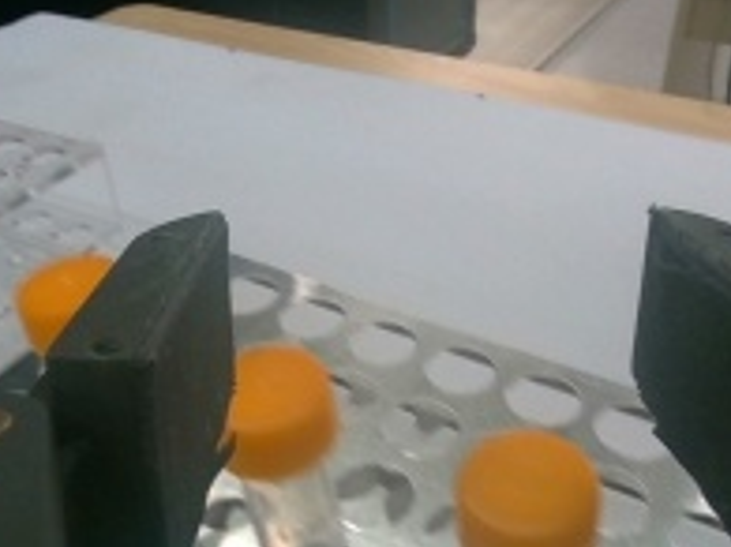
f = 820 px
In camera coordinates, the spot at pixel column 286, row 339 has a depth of 9 in.
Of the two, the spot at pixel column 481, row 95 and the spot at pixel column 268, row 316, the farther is the spot at pixel column 481, row 95.
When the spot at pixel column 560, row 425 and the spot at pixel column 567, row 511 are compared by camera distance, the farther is the spot at pixel column 560, row 425.
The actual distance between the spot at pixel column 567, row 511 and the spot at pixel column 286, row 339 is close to 5 in.
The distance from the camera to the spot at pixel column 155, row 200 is 17 in.
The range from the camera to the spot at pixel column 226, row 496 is 7 in.
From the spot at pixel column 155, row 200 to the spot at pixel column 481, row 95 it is 9 in.
